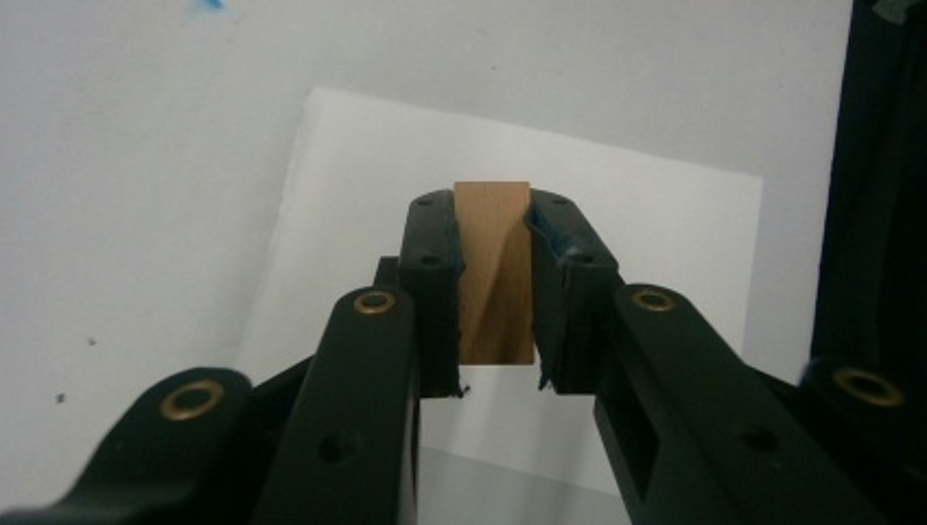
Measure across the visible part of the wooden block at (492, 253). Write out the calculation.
Physical size ≈ 4.0 cm
Edges: (491, 181), (495, 363)
Apparent size = √((495 - 491)² + (363 - 181)²) = 182 px
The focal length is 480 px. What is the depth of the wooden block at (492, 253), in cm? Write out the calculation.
Depth = focal length · physical size / apparent size = 480 · 4.0 / 182 = 10.5 cm
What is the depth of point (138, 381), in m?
0.145
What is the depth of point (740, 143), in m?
0.157
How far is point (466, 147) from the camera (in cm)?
15.9
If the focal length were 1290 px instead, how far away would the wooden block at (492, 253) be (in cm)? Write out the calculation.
Depth = focal length · physical size / apparent size = 1290 · 4.0 / 182 = 28.4 cm
